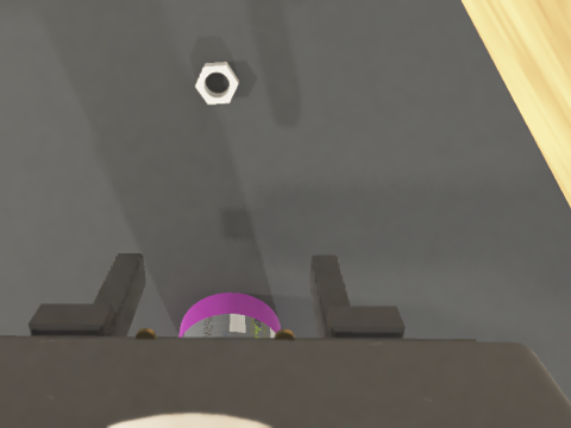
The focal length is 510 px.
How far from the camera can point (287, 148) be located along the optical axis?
19.5cm

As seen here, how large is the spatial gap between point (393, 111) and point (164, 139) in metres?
0.086

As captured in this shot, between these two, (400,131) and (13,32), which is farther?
(400,131)

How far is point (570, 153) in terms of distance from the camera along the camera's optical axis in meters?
0.206

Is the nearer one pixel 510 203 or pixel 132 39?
pixel 132 39

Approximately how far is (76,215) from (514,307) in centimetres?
19.6

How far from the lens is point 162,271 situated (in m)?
0.216

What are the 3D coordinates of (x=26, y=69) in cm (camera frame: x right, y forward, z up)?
(-9.0, 17.5, 5.0)

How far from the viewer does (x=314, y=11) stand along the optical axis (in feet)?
0.571

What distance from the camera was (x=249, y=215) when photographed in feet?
0.680

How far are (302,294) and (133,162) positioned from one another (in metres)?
0.092

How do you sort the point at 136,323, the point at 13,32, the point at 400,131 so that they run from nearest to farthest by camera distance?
the point at 13,32 → the point at 400,131 → the point at 136,323

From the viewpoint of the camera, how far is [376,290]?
229 mm

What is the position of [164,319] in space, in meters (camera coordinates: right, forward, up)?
(-0.054, 0.228, -0.047)

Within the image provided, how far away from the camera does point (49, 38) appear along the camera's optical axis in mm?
171

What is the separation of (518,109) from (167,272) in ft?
0.502

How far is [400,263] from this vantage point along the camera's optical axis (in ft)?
0.732
